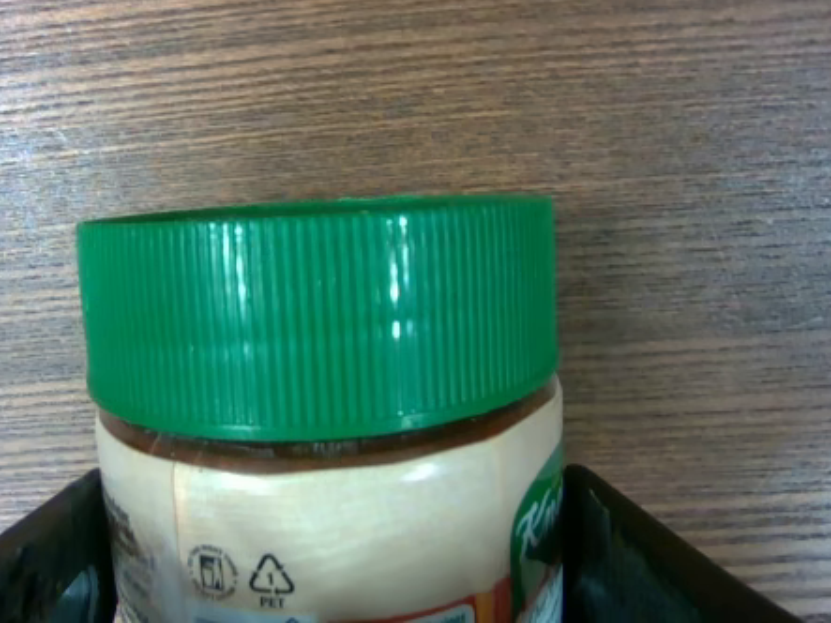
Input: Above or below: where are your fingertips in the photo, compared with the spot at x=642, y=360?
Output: below
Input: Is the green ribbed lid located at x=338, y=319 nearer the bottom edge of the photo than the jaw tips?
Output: no
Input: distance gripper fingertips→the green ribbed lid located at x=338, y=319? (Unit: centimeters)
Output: 4.5
